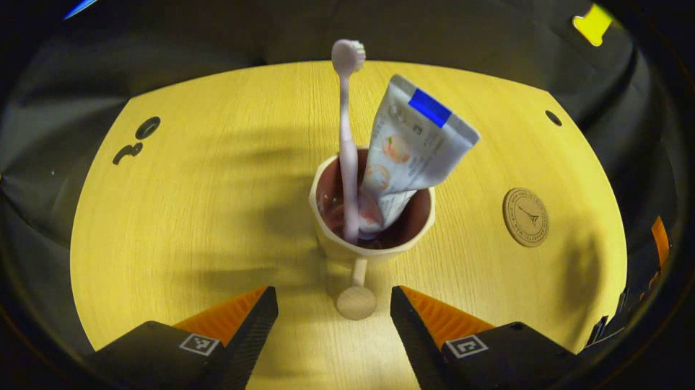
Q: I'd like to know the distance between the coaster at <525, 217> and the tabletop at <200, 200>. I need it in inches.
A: 15.5 inches
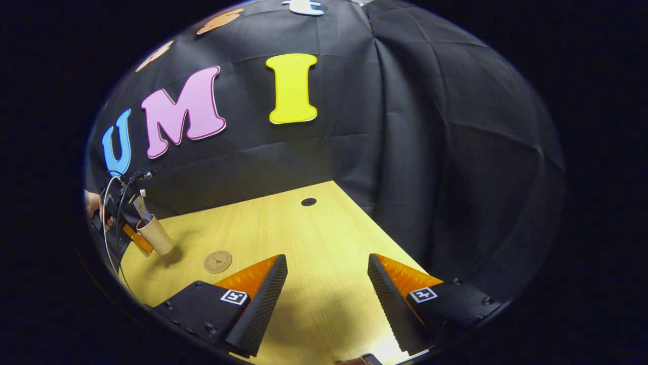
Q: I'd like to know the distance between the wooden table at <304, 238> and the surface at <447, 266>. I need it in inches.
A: 22.0 inches
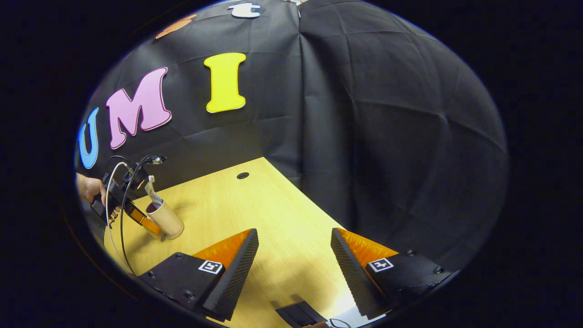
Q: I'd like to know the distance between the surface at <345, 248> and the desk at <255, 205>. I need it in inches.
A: 12.9 inches
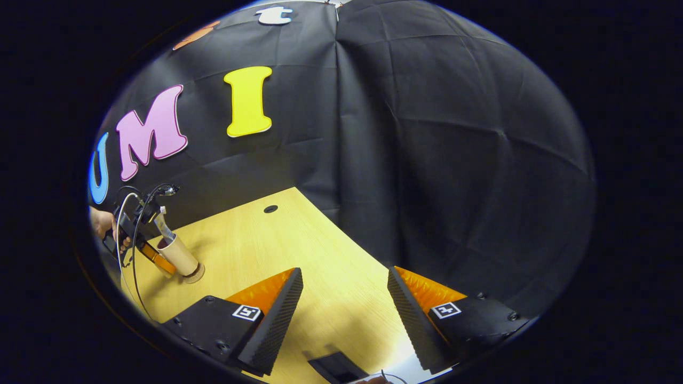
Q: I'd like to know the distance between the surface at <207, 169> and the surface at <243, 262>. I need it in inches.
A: 16.4 inches
